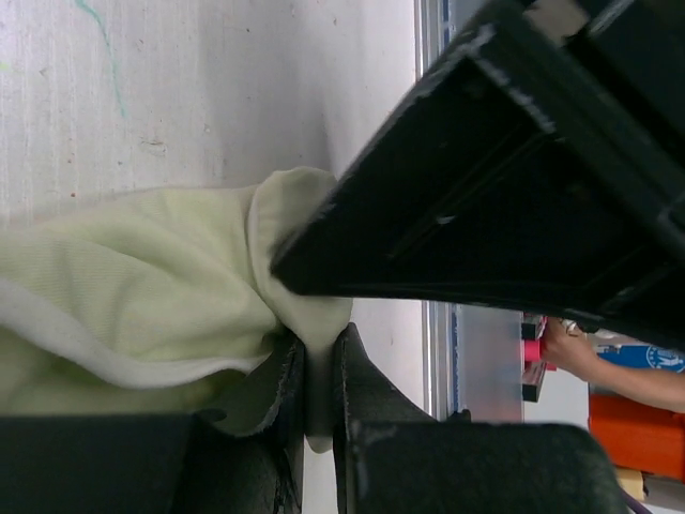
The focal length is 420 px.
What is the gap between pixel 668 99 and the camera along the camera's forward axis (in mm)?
70

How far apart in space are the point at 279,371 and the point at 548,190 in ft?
0.24

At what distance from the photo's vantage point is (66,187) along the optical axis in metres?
0.09

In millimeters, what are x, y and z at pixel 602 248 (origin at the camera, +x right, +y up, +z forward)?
(56, 3, 92)

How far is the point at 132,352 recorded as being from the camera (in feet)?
0.29

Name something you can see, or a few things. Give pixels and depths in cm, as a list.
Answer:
- pale yellow-green underwear (139,289): 8.9 cm

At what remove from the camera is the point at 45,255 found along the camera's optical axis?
7.4 centimetres

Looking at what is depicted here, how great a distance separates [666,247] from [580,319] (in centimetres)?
2.2

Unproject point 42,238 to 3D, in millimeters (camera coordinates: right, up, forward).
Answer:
(-55, 4, 74)

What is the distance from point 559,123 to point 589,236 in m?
0.03

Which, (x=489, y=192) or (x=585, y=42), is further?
(x=489, y=192)

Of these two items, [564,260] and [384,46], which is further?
[384,46]

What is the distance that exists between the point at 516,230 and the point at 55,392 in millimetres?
100

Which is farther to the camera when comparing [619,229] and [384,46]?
[384,46]

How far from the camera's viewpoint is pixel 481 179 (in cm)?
9.0

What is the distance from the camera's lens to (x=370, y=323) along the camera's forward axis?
0.697 ft

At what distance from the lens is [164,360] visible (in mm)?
95

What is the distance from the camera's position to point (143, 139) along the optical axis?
100 millimetres
